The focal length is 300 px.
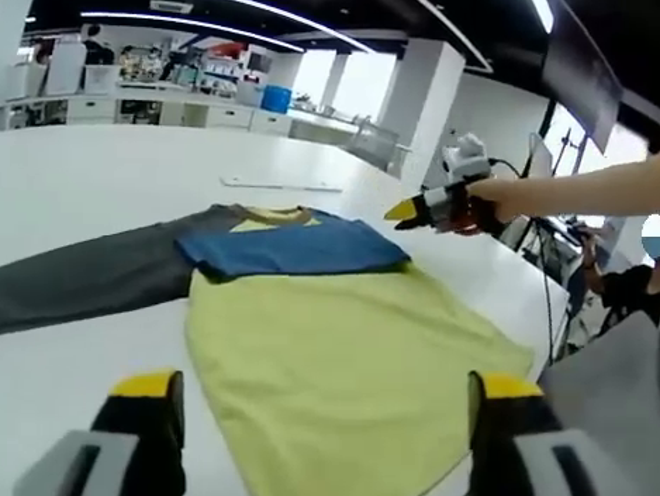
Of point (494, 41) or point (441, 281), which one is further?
point (494, 41)

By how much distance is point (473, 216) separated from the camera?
443 millimetres

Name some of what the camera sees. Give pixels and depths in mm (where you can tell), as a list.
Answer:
- grey sleeve (56,283)
- garment (339,357): 250 mm
- white bench (72,188): 342 mm

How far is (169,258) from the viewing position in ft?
0.944

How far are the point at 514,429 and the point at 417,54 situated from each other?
5.339 meters

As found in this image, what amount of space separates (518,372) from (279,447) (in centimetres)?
30.1

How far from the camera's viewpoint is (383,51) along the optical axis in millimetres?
5459

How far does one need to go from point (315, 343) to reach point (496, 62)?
5600mm

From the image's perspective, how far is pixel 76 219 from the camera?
0.285 m

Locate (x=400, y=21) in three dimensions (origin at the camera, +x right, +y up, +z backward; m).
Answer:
(1.182, 3.724, -3.751)

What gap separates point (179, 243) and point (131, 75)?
6.150 metres

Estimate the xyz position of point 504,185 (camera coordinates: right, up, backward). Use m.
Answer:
(0.267, 0.096, -0.390)

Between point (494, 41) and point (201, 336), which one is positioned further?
point (494, 41)

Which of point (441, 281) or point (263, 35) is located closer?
point (441, 281)

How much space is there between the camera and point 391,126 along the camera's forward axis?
4588 millimetres

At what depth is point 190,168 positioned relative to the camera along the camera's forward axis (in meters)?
0.561

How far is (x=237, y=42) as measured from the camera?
5777 millimetres

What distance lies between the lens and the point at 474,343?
0.326 meters
